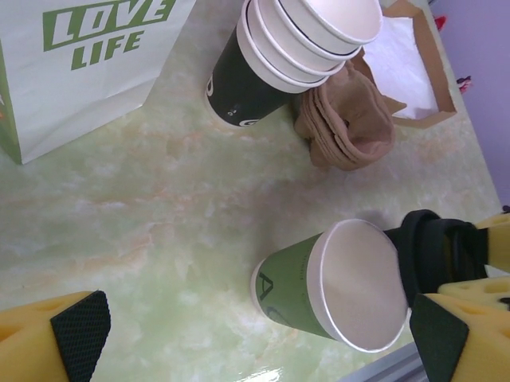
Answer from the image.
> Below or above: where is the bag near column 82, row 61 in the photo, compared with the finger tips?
Above
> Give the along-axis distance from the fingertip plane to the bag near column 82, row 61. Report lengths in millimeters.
Approx. 110 mm
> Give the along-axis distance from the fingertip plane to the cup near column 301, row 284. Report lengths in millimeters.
Approx. 87 mm
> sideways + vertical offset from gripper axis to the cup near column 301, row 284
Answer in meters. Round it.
Right 0.03 m, then down 0.09 m
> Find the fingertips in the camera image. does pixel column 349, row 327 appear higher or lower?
Lower
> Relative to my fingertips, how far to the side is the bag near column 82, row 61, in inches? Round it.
Left 4 in
